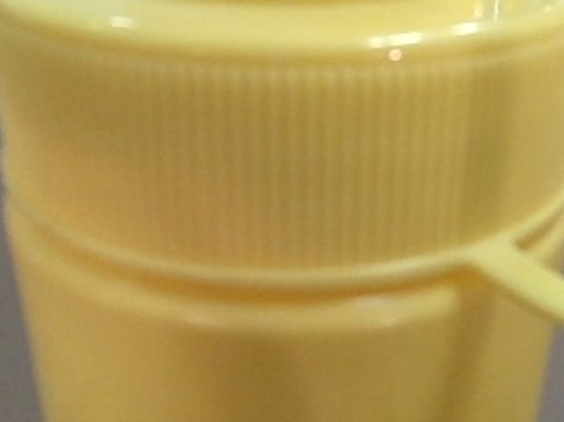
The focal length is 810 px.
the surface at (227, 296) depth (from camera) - 6.7 centimeters
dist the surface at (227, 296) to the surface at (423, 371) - 1.8 centimeters
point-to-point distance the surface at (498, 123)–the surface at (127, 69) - 2.9 centimeters
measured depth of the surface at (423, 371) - 7.0 centimeters
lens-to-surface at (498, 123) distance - 6.3 centimeters
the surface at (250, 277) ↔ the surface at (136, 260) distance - 1.0 centimeters
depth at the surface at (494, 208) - 6.6 centimeters
